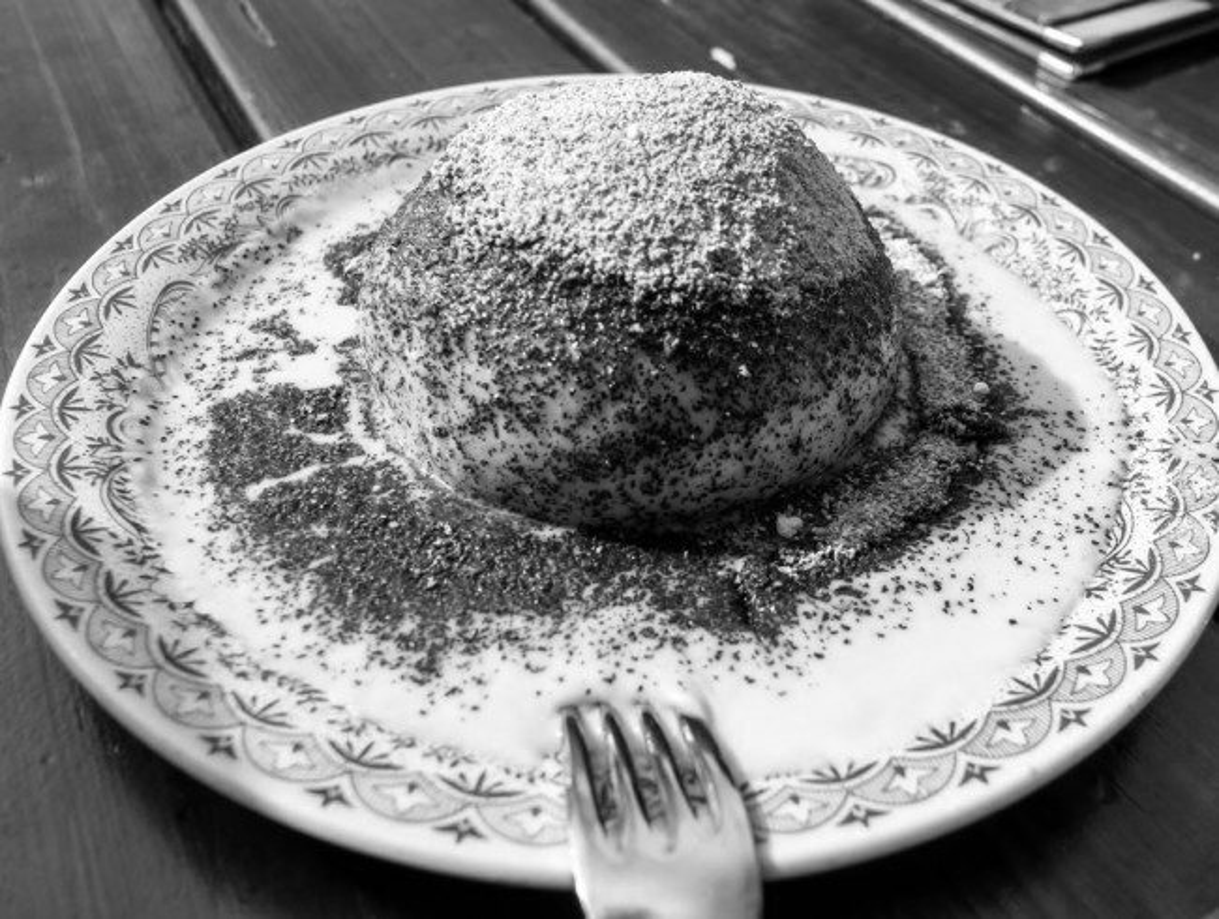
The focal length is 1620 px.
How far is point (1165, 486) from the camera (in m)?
0.341
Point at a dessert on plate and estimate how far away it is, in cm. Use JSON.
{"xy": [631, 306], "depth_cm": 32.4}
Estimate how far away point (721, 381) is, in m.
0.329
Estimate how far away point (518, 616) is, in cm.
31.6
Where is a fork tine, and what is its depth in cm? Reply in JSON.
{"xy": [623, 779], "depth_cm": 27.8}
